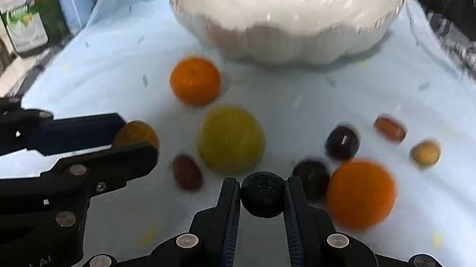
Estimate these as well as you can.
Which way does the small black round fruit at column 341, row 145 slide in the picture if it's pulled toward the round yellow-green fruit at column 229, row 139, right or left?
Left

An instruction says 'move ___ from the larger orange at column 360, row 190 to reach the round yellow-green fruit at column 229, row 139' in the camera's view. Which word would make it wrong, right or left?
Right

